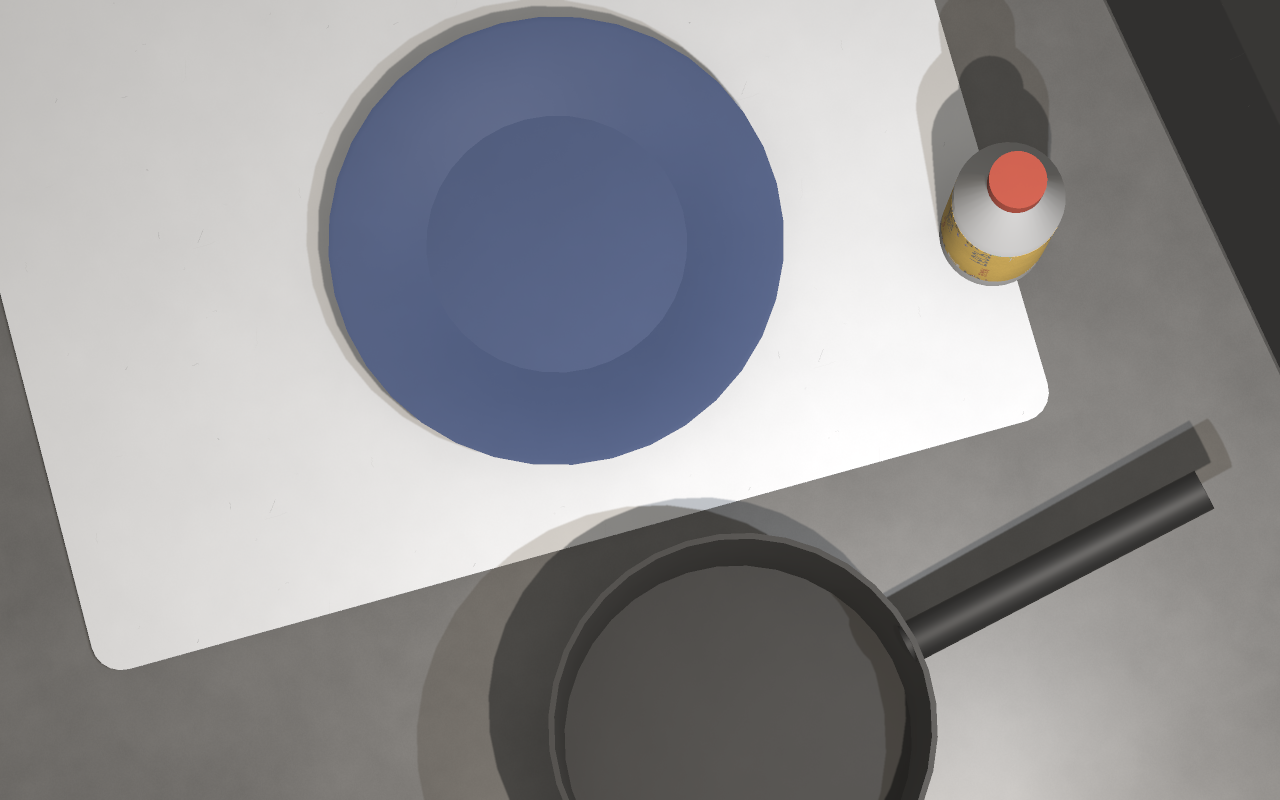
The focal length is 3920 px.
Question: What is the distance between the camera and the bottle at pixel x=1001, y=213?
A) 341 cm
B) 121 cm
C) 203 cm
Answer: C

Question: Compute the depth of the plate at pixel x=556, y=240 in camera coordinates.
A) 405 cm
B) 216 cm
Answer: B

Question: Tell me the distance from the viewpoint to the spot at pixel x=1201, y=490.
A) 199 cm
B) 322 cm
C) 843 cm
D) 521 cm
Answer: A

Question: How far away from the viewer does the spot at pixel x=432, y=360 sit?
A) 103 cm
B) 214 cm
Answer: B

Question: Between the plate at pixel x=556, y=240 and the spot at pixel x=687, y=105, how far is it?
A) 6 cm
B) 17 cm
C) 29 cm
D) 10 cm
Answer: D

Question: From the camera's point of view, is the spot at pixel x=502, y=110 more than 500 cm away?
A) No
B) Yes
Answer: A

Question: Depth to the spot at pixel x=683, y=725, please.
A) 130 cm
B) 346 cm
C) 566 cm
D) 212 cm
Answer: D

